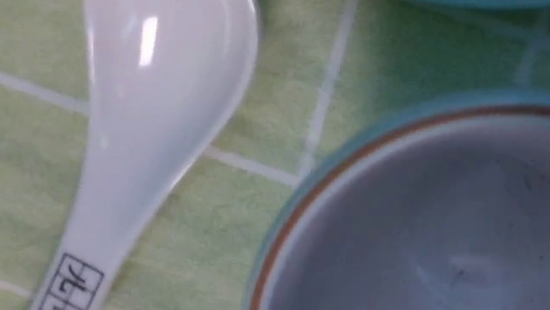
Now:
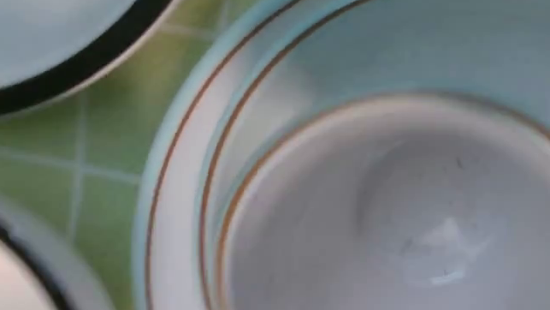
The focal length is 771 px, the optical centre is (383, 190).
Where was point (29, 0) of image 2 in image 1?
out of view
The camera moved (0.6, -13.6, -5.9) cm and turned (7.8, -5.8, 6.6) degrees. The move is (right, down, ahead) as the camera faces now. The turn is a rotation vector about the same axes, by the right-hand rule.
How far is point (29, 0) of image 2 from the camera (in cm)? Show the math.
Match in image 1: out of view, so can't triangulate
Estimated depth ≈ 21.9 cm
